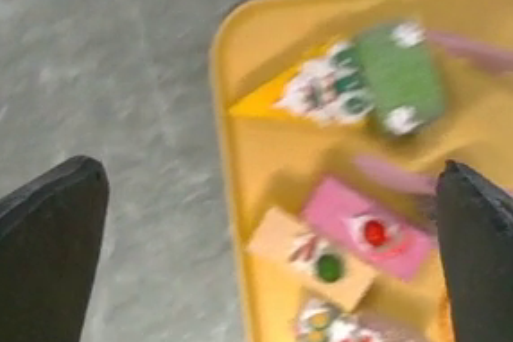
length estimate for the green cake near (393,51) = 57 mm
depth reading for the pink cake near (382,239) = 391 mm
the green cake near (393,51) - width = 35 mm
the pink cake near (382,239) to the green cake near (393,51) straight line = 95 mm
